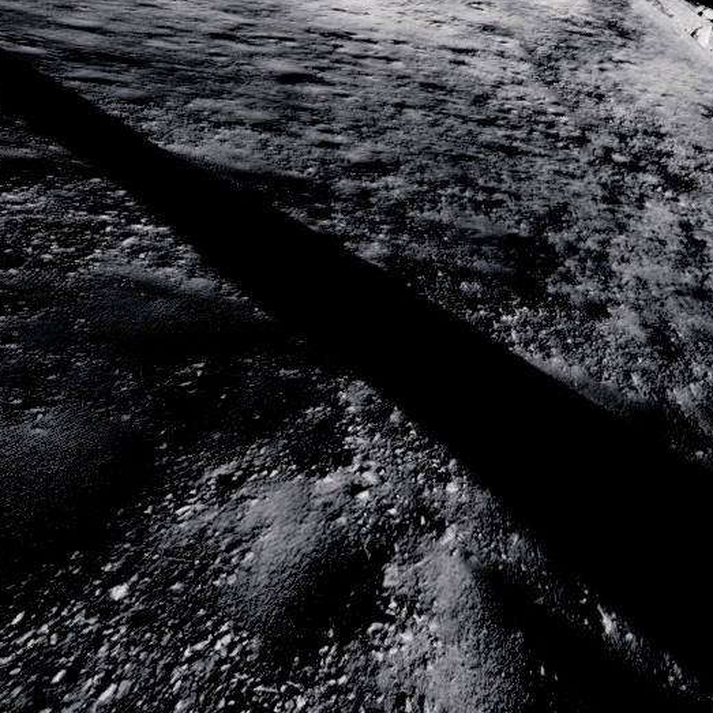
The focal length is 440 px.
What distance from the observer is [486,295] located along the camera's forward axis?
5.59 meters

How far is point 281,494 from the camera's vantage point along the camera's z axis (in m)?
2.31

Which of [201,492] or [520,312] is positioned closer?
[201,492]

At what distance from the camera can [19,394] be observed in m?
2.31

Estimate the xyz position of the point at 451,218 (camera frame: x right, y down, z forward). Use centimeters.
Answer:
(169, -243, 756)

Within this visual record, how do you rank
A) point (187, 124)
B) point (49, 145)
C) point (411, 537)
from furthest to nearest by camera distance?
point (187, 124) → point (49, 145) → point (411, 537)

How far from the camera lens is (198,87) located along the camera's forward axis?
8899mm

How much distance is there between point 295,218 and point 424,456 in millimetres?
3834

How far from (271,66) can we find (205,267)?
10.7m

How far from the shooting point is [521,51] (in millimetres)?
22122

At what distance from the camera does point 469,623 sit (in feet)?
6.96

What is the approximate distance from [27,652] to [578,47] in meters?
34.9

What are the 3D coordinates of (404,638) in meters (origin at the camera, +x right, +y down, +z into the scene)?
(0.21, 1.24, 1.95)

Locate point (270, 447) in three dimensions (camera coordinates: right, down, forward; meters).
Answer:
(-0.49, 0.52, 2.53)

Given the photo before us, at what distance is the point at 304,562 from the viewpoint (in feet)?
6.76

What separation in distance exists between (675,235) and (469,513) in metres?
12.0

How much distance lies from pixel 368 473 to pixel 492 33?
27.8 m

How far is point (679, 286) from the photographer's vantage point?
8.42 meters

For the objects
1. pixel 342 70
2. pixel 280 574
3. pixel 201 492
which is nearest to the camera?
pixel 280 574

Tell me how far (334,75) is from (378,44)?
544 centimetres

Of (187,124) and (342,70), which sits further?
(342,70)

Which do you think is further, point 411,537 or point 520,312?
point 520,312

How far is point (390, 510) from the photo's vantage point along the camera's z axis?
2.49 metres
